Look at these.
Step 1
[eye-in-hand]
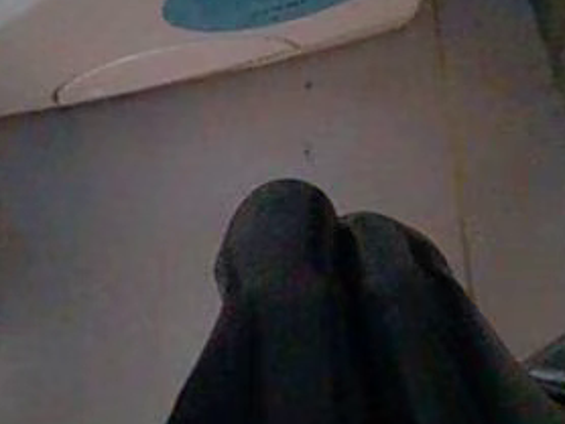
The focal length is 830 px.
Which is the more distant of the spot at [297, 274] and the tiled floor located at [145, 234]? the tiled floor located at [145, 234]
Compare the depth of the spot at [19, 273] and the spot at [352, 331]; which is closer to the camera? the spot at [352, 331]
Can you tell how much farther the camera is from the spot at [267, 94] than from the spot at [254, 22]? ~18.0 centimetres
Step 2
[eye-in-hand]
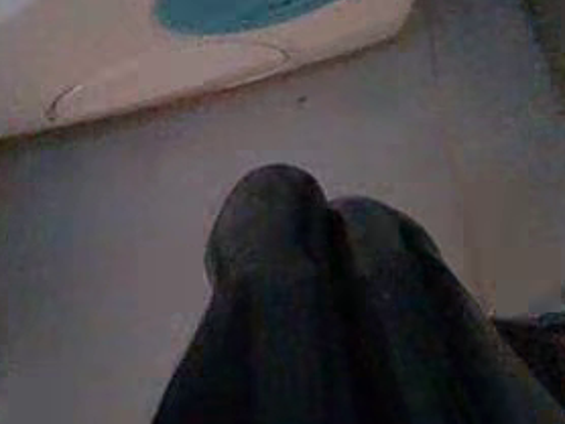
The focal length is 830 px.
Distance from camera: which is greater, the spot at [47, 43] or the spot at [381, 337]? the spot at [47, 43]
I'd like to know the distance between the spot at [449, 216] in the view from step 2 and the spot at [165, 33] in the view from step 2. ~24.0 centimetres
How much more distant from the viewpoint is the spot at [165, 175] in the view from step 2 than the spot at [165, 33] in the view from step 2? ~19.0 centimetres
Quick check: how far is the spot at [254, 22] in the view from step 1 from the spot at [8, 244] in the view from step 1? ~26.9 centimetres
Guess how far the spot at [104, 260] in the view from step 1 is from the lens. ~52.0 centimetres
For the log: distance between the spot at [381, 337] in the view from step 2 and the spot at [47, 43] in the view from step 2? ~27.0 centimetres
